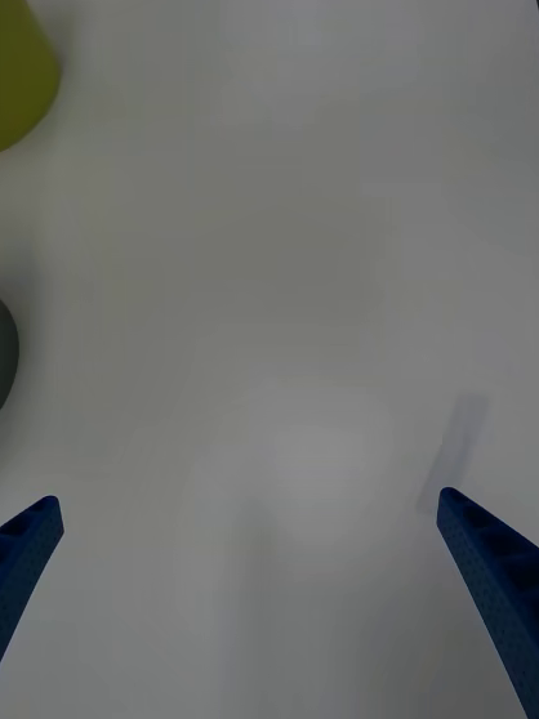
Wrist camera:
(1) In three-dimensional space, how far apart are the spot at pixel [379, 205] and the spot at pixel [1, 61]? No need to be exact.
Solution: About 34 cm apart.
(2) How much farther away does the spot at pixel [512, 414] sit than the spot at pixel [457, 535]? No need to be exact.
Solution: About 19 cm further away.
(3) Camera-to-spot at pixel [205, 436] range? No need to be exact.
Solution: It's 36 cm away.
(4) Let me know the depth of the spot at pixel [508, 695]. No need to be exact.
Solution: Roughly 28 cm.
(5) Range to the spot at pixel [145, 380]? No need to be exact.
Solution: Approximately 38 cm.
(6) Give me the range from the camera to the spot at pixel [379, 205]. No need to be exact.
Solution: Its depth is about 40 cm.
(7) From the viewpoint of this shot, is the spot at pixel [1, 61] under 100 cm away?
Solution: yes
